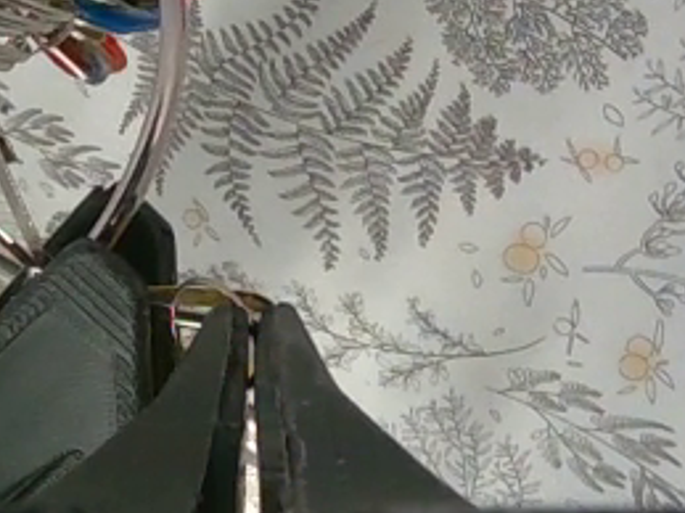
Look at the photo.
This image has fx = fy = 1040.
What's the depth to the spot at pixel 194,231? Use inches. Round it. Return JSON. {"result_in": 16}
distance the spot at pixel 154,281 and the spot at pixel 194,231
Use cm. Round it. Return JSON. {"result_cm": 25}
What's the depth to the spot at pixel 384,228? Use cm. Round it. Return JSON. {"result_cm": 39}
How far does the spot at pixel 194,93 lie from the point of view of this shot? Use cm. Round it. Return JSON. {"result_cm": 39}
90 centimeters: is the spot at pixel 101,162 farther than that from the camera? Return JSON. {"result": false}
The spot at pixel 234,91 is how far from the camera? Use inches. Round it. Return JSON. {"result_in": 15}
